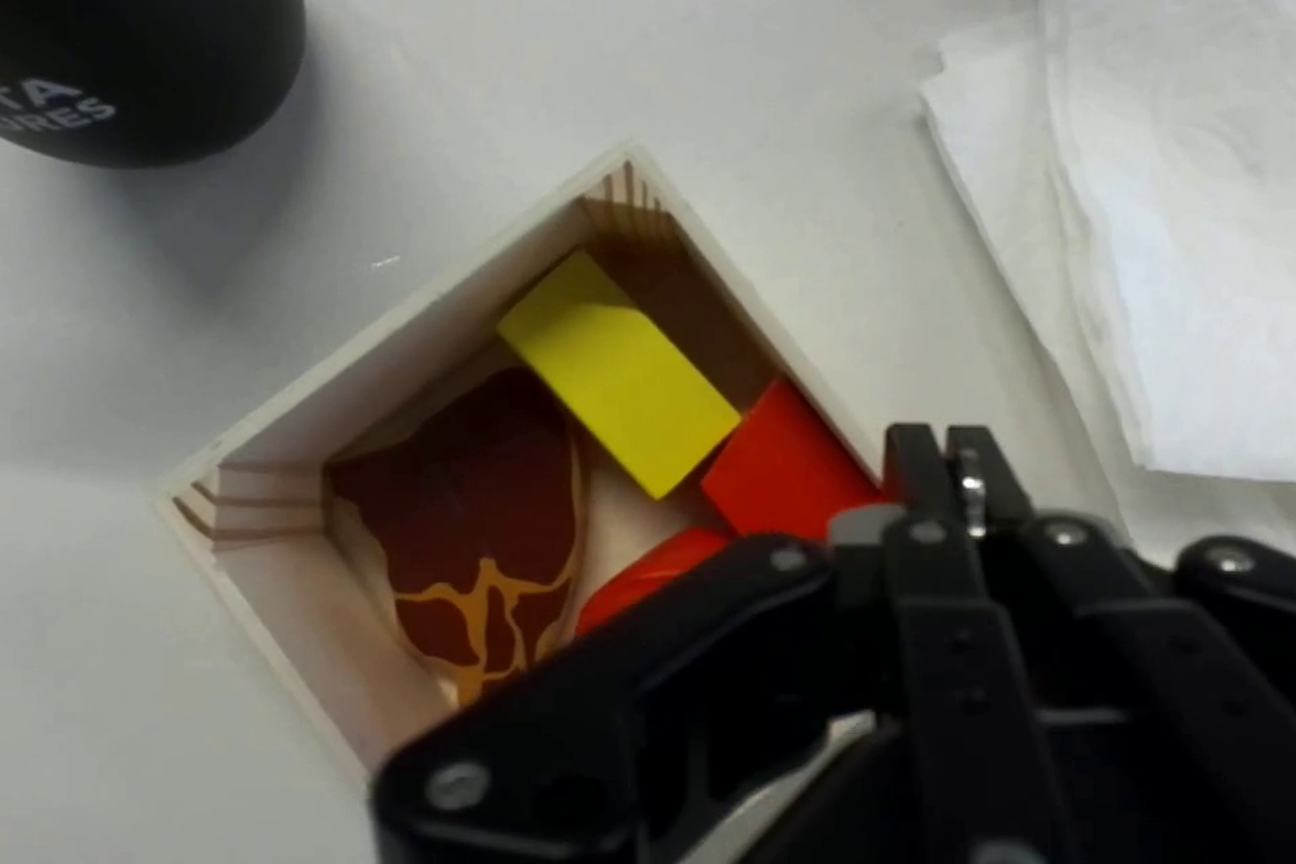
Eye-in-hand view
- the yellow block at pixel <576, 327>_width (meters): 0.029
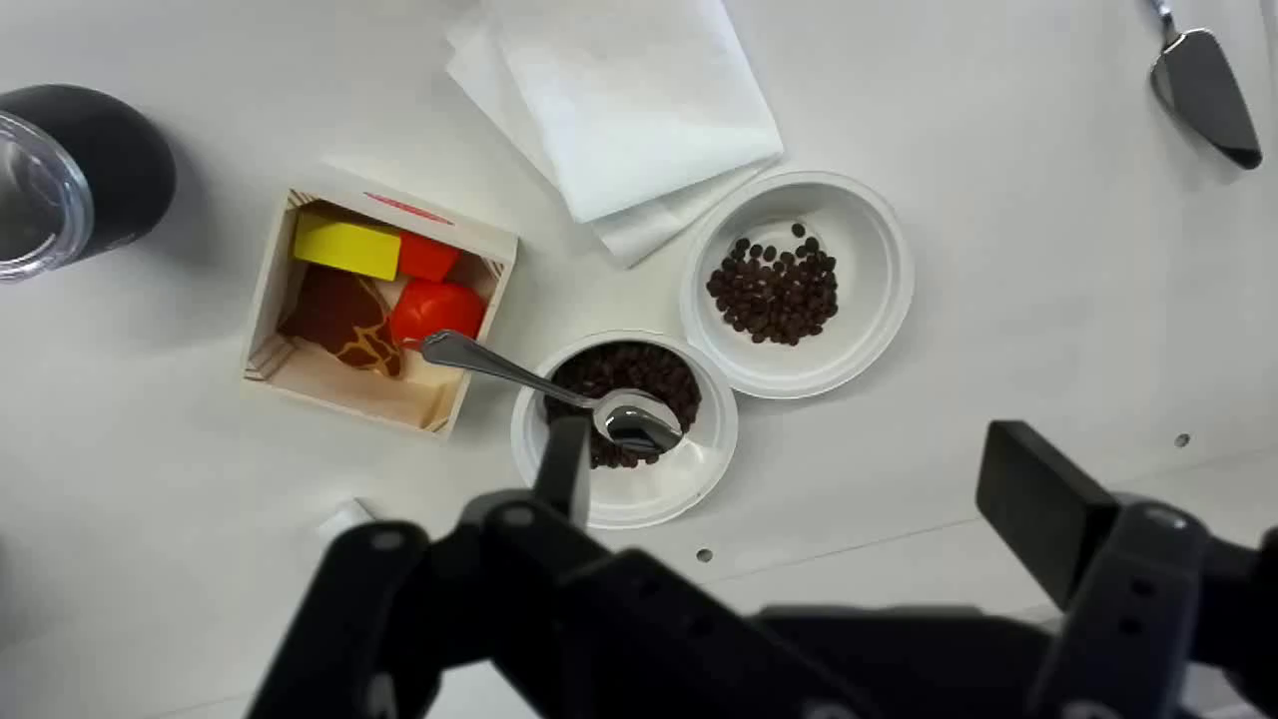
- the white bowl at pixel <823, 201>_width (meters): 0.149
